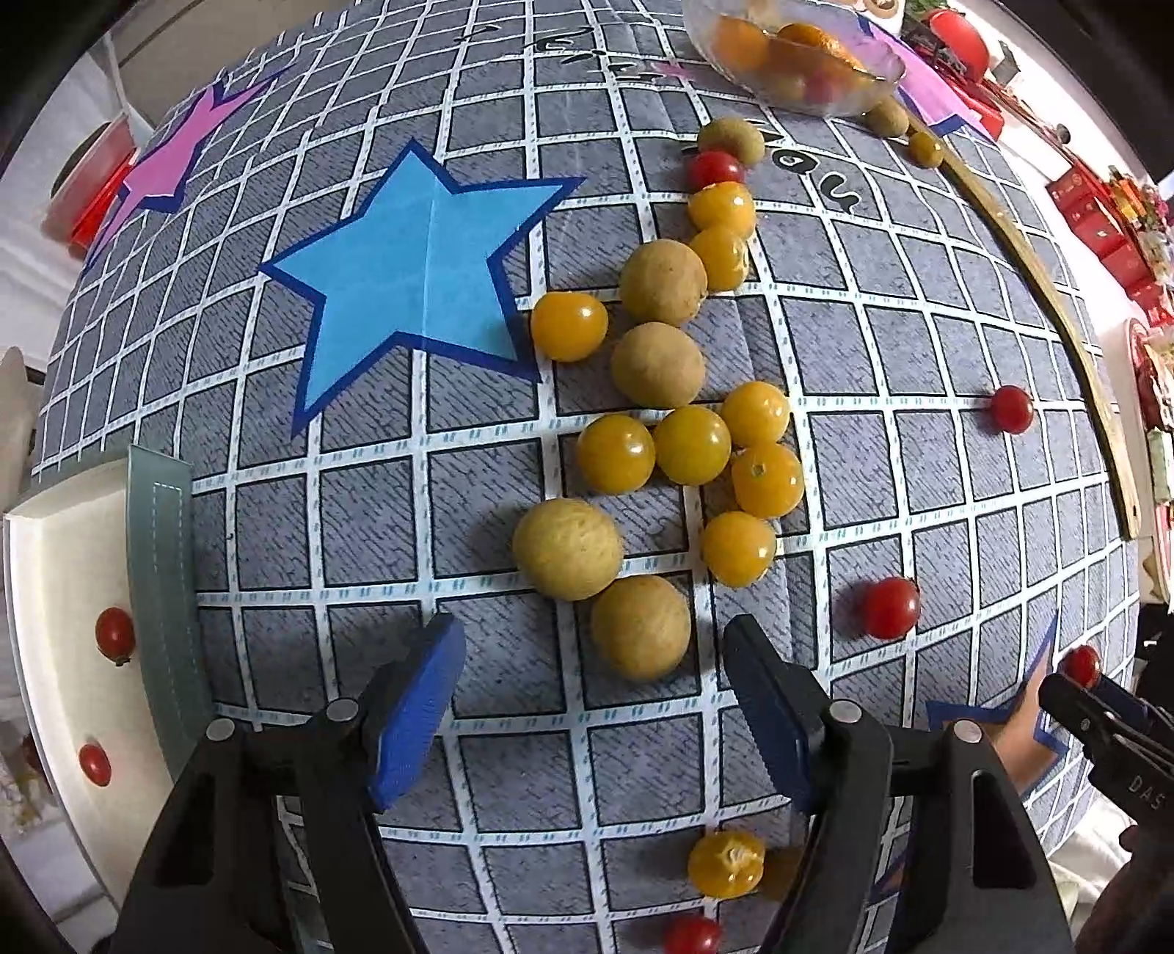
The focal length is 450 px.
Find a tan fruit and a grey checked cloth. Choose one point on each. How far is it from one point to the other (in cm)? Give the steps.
Tan fruit: at (640, 627), depth ≈ 10.8 cm
Grey checked cloth: at (366, 514), depth ≈ 12.5 cm
Gap in the image plane ≈ 8.5 cm
Depth gap = 12.5 − 10.8 = 1.7 cm
Straight-line distance = √(gap in the image plane² + depth gap²) = √(8.5² + 1.7²) = 8.7 cm
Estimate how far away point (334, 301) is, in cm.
13.3
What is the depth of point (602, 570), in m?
0.108
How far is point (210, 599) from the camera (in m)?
0.119
